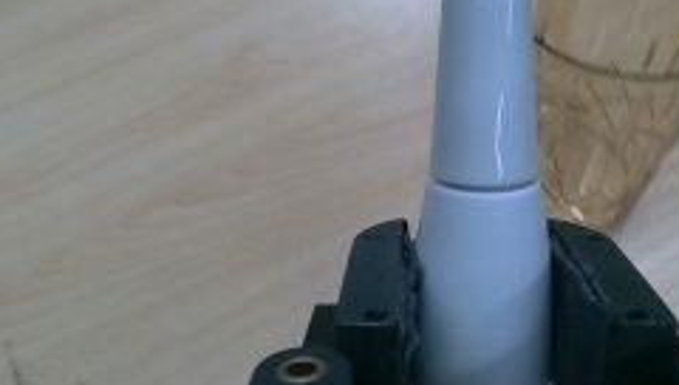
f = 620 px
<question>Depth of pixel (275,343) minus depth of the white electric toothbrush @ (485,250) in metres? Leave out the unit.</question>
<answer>0.153</answer>
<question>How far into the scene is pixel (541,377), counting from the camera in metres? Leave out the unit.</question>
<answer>0.092</answer>
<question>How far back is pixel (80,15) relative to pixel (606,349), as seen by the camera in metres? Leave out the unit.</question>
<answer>0.292</answer>
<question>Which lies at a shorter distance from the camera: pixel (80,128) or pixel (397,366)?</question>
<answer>pixel (397,366)</answer>
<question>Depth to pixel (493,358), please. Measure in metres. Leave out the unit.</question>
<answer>0.090</answer>
